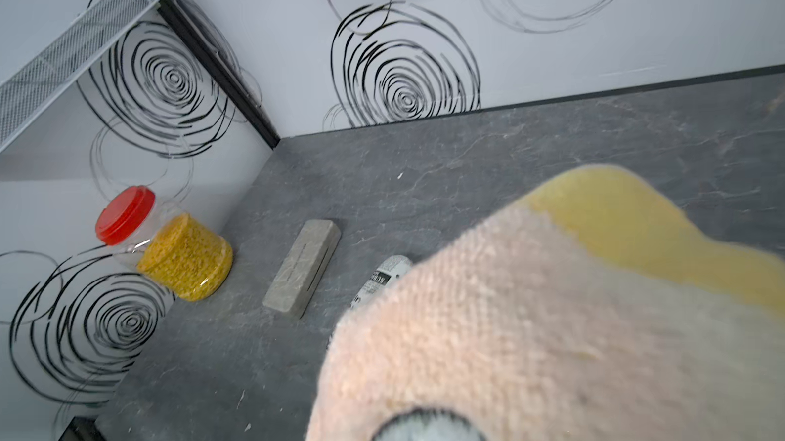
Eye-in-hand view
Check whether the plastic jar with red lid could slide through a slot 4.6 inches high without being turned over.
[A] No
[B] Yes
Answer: [A]
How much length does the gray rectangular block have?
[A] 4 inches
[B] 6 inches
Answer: [B]
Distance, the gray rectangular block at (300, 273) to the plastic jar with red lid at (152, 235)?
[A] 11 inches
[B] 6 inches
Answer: [A]
